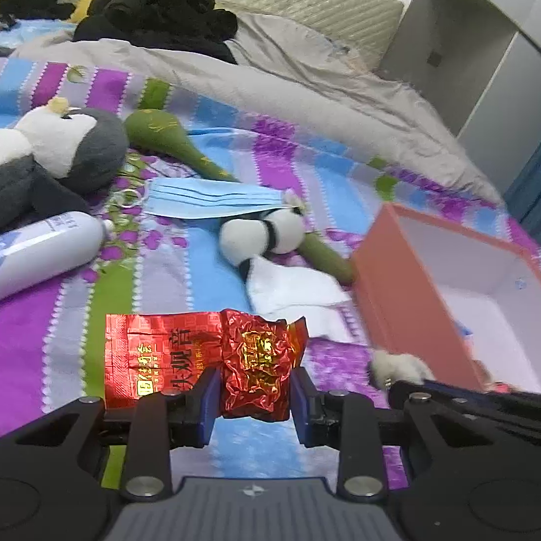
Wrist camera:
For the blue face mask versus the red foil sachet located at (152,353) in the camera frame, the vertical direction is up.
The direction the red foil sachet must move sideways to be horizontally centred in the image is right.
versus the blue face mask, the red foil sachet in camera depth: closer
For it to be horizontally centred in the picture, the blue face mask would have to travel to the right.
